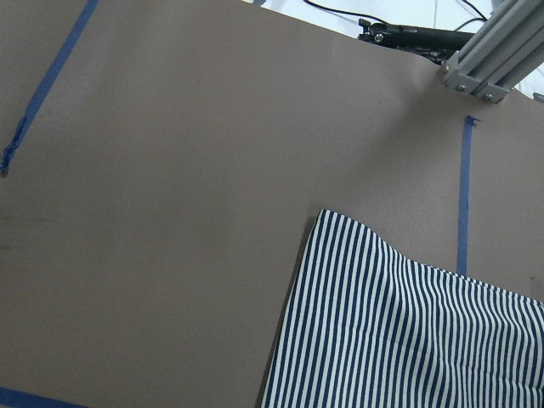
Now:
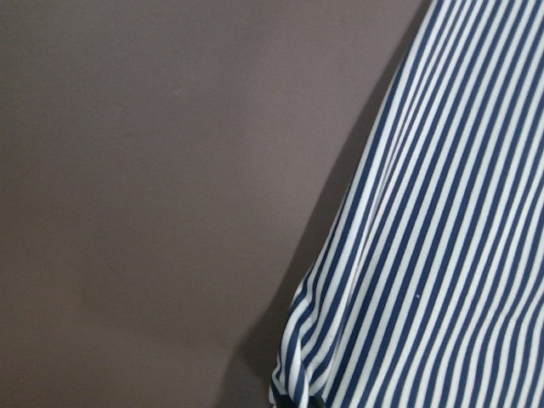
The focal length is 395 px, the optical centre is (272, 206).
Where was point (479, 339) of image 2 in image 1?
out of view
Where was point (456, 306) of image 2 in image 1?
out of view
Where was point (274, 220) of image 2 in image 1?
out of view
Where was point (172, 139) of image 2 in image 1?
out of view
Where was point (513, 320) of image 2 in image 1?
out of view
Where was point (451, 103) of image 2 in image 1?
out of view
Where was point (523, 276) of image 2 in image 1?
out of view
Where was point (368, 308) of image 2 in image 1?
out of view
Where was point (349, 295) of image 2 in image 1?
out of view
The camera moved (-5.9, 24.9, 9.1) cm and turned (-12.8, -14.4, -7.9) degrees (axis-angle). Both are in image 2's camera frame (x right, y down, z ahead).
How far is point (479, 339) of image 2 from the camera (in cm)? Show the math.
In image 1: out of view, so can't triangulate
Estimated depth ≈ 19.2 cm
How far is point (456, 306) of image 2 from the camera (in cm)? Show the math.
In image 1: out of view, so can't triangulate
Estimated depth ≈ 19.1 cm
